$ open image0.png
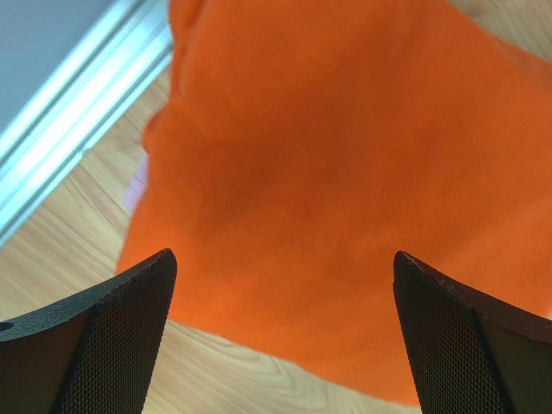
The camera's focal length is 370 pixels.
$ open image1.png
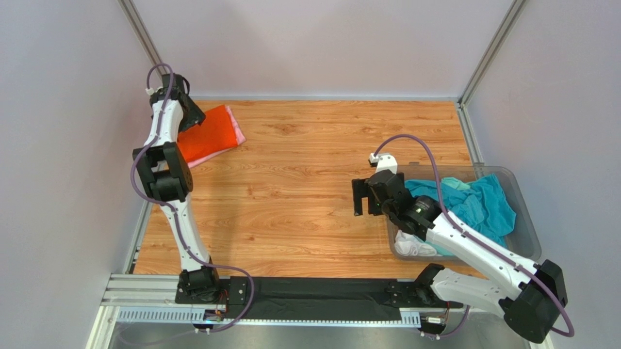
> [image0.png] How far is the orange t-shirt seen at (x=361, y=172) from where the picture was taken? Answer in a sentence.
It's roughly 21.2 centimetres from the lens.
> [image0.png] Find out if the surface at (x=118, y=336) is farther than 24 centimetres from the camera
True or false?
false
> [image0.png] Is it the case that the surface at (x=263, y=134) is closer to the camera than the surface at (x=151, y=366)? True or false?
false
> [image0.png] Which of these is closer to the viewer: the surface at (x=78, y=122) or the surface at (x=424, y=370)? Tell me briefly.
Looks like the surface at (x=424, y=370).
